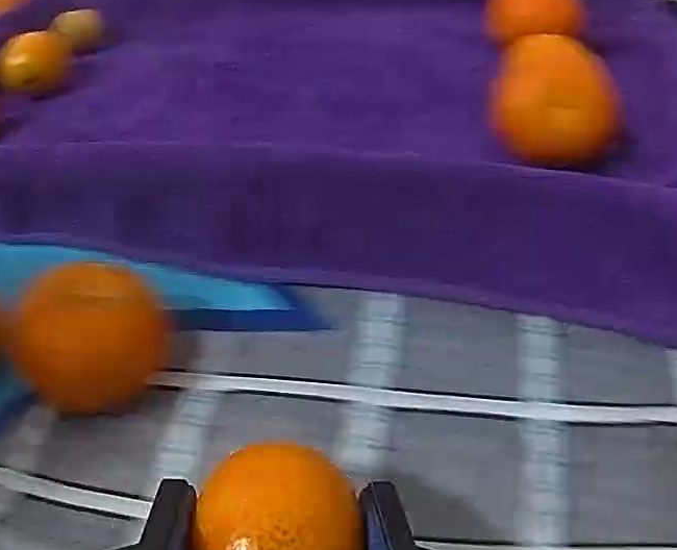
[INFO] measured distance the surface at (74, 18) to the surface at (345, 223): 23.4cm.
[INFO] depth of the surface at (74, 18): 30.7cm.
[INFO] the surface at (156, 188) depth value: 17.8cm.
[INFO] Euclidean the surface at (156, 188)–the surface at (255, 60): 13.2cm.
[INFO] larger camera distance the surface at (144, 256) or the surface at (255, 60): The surface at (255, 60).
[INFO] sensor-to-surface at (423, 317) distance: 17.4cm.
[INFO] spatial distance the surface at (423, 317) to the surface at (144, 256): 8.6cm.
